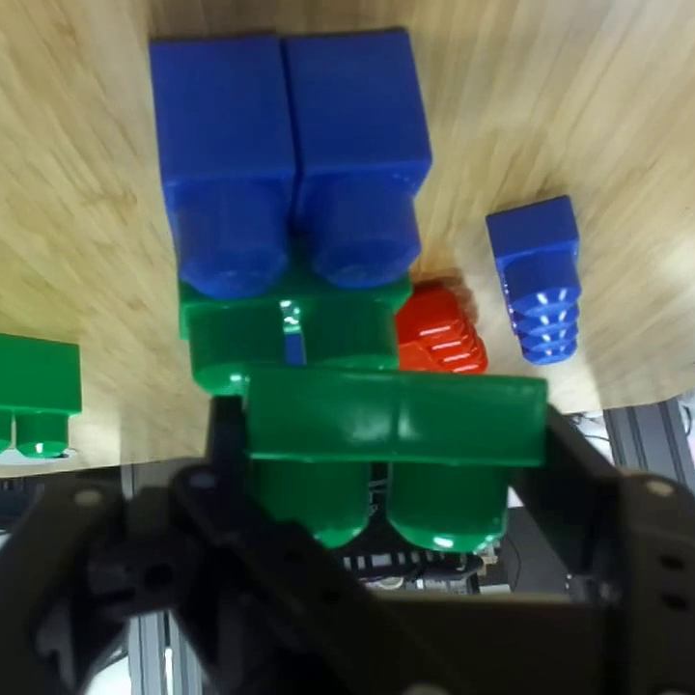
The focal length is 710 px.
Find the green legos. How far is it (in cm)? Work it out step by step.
Position in the image: (395, 420)
Edges: (249, 453), (526, 466)
Apparent size = √((526 − 249)² + (466 − 453)²) = 277 px
Real size ≈ 5.6 cm
Depth = focal length × real size ÷ apparent size = 710 × 5.6 ÷ 277 = 14.4 cm
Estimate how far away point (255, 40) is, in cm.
16.6
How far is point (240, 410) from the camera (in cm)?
15.1
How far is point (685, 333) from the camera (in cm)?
49.0
